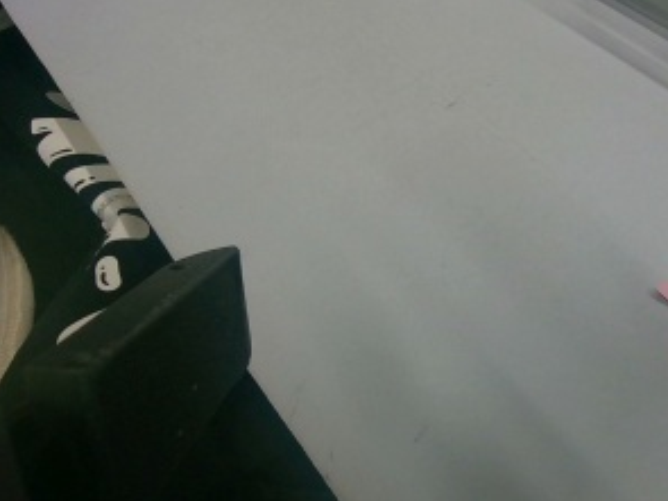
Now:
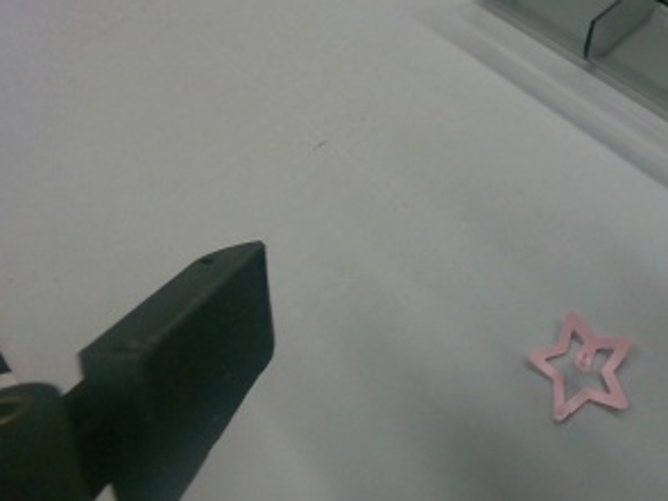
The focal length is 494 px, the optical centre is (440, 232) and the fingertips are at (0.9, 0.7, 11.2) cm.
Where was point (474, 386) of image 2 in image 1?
[608, 311]
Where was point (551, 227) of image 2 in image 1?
out of view
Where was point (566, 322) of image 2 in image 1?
out of view
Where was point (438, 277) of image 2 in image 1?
[568, 220]
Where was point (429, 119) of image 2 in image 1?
[548, 88]
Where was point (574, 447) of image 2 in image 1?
out of view
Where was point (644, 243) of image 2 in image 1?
out of view
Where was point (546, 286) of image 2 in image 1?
out of view
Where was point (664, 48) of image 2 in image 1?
out of view
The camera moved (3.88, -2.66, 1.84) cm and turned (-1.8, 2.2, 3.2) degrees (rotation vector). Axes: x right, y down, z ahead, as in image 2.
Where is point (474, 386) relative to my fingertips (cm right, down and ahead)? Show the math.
Same point in image 1: (608, 311)
Lens distortion: small
Without the rotation = (608, 311) rotated by (1.8, -2.2, -3.2) degrees = (590, 285)
Shift in x = 590 - 474 = 116 px
Pixels from centre = 590 - 440 = 150 px
Depth = (focal length · move right - pixels from centre · move ahead) / shift = (494 · 3.88 - 150 · 1.84) / 116 = (1916.72 - 276) / 116 = 1640.72 / 116 = 14.1 cm
Right of the camera = (x - centre x) · depth / focal length = (474 - 440) · 14.1 / 494 = 1.0 cm
Down from the camera = (y - centre y) · depth / focal length = (386 - 232) · 14.1 / 494 = 4.4 cm
Offset = (right, down, depth) - fingertips = (1.0, 4.4, 14.1) - (0.9, 0.7, 11.2) = (0.1, 3.7, 2.9) cm
Would closing now pinch that exact spot? no
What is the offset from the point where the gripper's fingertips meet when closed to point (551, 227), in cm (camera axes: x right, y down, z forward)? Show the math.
Same point in image 1: out of view, so can't triangulate
Depth by eye ≈ 16.4 cm
Right of the camera = (x - centre x) · depth / focal length = (551 - 440) · 16.4 / 494 = 3.7 cm
Down from the camera = (y - centre y) · depth / focal length = (227 - 232) · 16.4 / 494 = -0.2 cm
Offset = (right, down, depth) - fingertips = (3.7, -0.2, 16.4) - (0.9, 0.7, 11.2) = (2.8, -0.9, 5.2) cm
Would closing now pinch that exact spot? no
